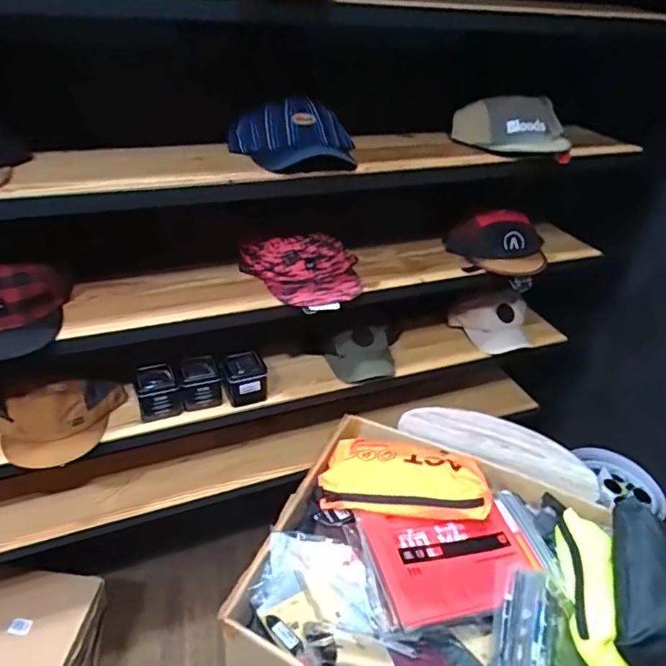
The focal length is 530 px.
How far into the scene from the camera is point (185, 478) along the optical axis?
1240 mm

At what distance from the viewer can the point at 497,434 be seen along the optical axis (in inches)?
43.83

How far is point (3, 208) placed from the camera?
0.730m

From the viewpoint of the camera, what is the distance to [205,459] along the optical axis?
1.284m

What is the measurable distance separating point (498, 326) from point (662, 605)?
2.208ft

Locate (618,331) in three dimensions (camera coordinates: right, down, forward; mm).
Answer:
(755, -3, 1404)

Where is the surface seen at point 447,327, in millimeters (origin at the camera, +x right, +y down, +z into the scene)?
(290, -14, 1342)

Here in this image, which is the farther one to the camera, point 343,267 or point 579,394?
point 579,394

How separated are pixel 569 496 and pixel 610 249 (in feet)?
2.307

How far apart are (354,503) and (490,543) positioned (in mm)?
239

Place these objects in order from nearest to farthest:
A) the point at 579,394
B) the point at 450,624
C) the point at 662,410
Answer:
the point at 450,624 < the point at 662,410 < the point at 579,394

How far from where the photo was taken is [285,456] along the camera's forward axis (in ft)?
4.254

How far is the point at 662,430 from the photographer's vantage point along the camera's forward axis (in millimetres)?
1252

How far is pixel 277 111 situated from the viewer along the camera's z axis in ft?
2.633

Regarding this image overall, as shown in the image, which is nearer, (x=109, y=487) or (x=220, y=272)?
(x=220, y=272)

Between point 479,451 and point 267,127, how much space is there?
29.88 inches

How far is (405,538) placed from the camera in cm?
86.1

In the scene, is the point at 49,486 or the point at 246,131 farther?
the point at 49,486

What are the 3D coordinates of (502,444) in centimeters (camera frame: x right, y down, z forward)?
(35.7, 23.4, 111.6)

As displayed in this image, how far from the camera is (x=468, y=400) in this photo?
153.1 cm

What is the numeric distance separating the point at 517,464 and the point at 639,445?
1.307 ft

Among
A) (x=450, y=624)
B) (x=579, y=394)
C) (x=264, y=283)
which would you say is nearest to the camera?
(x=450, y=624)

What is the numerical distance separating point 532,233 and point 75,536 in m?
1.163
